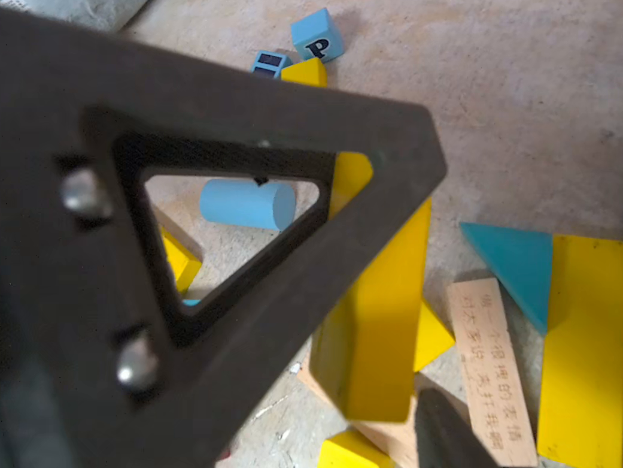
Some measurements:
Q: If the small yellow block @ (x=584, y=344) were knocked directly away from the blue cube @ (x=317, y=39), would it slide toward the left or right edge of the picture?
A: right
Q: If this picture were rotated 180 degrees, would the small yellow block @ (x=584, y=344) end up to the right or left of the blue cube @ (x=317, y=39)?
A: left
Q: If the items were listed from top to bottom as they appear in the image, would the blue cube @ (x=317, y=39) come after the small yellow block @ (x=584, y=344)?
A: no
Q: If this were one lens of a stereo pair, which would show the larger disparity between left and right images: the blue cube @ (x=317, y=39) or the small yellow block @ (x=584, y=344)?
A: the small yellow block
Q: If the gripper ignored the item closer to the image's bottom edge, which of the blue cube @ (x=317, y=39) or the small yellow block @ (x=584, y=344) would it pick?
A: the blue cube
